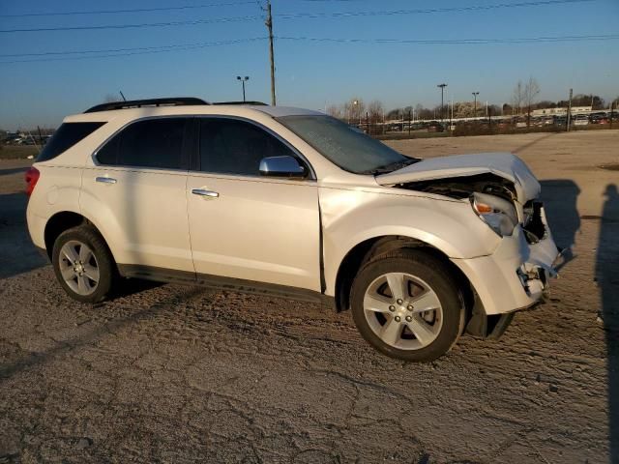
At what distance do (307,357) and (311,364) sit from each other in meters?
0.13

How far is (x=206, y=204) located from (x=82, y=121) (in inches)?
72.0

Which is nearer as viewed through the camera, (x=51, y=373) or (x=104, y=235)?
(x=51, y=373)

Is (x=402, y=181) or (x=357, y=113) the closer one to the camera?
(x=402, y=181)

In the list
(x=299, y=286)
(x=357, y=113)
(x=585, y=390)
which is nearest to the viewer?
(x=585, y=390)

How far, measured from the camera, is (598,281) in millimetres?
4793

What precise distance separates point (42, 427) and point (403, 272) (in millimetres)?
2392

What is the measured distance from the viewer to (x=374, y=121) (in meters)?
71.4

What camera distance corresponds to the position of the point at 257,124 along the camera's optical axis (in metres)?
3.96

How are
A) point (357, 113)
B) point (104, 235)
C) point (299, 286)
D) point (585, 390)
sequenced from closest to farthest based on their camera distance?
point (585, 390), point (299, 286), point (104, 235), point (357, 113)

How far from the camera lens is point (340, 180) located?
141 inches

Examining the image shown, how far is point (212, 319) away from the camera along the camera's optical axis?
4285 millimetres

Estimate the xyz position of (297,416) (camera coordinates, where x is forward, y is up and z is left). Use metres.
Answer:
(2.82, -1.07, 0.07)

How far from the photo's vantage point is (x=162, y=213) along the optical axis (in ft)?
13.7

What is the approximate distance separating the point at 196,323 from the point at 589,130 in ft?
165

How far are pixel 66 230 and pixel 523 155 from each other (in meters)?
19.0

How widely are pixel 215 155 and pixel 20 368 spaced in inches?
85.4

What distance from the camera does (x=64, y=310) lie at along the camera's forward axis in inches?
183

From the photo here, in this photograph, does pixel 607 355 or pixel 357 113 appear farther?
pixel 357 113

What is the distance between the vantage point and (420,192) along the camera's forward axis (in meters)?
3.36

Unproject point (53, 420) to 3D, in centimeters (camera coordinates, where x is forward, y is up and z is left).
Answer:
(285, -111, 151)

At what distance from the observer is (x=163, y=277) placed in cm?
438

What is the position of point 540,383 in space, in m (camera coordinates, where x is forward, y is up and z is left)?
(3.06, -0.96, -1.46)
